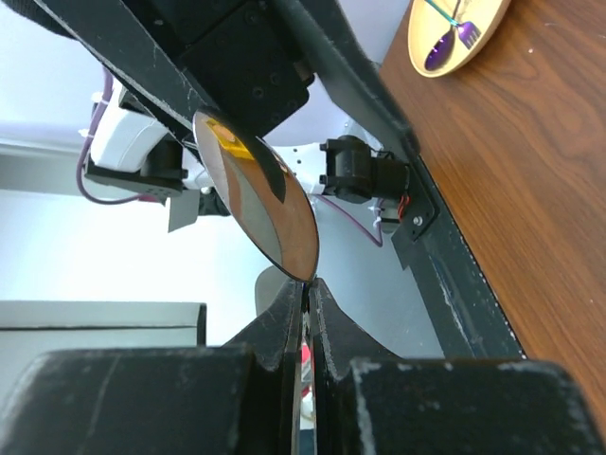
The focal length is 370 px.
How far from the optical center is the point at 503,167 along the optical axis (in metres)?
0.419

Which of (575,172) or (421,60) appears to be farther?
(421,60)

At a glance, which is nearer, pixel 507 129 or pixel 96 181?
pixel 507 129

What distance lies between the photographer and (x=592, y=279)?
0.318 meters

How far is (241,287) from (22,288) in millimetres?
1360

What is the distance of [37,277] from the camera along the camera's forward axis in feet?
7.714

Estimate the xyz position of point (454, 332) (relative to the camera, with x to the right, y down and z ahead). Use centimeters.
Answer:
(18.2, 12.5, 47.0)

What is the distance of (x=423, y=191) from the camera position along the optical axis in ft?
1.776

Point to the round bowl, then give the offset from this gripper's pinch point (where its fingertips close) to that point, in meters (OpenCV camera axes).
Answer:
(260, 194), offset (-0.013, -0.029, -0.042)

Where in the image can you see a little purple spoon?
(441,45)

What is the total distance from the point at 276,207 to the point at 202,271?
2614 mm

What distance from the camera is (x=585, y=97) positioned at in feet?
1.093

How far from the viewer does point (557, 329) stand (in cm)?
34.6

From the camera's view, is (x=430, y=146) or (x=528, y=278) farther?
(x=430, y=146)

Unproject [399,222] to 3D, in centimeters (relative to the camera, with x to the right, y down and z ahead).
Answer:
(14.6, -1.8, 61.4)

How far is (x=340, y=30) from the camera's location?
0.119 metres

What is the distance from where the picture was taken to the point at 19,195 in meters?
2.575

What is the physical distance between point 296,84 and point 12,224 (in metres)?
3.053

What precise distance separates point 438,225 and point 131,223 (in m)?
2.599
